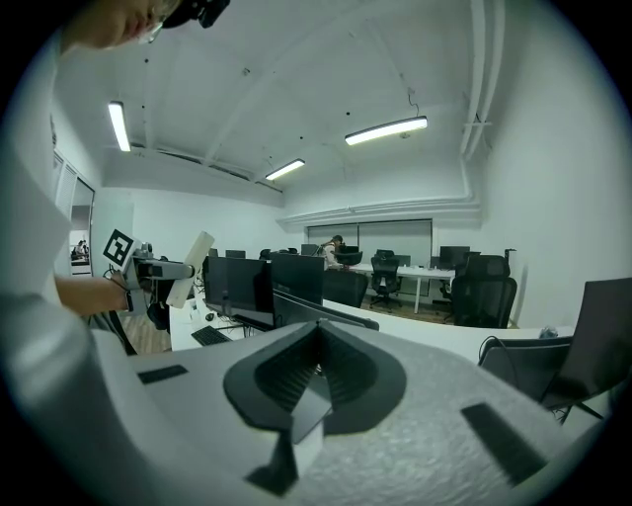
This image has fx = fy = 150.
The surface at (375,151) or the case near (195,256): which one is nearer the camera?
The case near (195,256) is the nearer one.
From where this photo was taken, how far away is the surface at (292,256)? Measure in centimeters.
Estimated at 98.7 centimeters.
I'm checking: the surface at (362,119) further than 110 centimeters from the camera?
Yep.
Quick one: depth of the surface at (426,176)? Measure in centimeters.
Estimated at 249.8 centimeters.
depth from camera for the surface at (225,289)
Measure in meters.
The depth is 0.782 meters.
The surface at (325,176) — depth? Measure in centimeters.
Looks like 410.6 centimeters.
